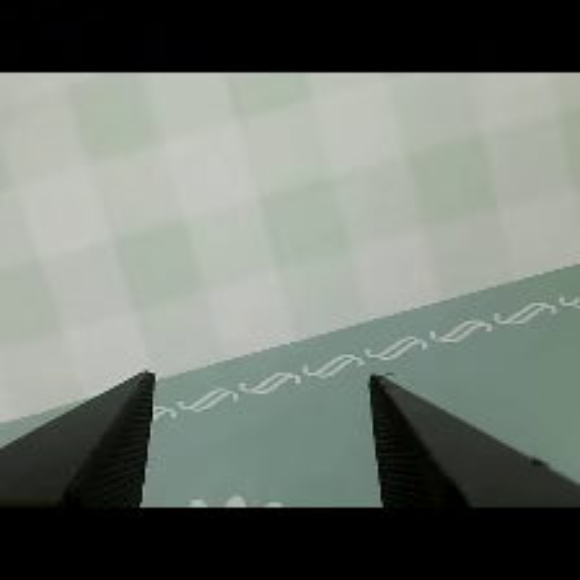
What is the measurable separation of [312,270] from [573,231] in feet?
0.441

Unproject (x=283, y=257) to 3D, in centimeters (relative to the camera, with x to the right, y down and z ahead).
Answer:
(0.7, -2.2, 31.8)

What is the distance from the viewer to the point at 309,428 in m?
0.329

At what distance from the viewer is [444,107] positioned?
0.308m

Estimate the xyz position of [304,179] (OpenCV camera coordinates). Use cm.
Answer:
(1.7, -6.0, 31.2)

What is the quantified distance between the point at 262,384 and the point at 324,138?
0.130 meters

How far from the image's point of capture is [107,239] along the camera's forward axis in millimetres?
315

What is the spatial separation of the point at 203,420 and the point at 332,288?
0.319 ft

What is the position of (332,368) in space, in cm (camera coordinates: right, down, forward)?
(3.3, 3.6, 32.5)

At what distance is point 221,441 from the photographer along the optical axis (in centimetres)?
33.0

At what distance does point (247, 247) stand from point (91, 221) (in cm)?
7.9

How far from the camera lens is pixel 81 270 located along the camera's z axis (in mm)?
317

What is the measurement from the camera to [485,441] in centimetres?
8.9

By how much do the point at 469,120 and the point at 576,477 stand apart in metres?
0.198

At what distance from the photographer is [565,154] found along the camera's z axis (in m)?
0.311

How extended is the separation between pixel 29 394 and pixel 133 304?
0.073 metres

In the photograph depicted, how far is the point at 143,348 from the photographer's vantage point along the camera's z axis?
32.3cm

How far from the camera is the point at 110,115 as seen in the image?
30.6 cm
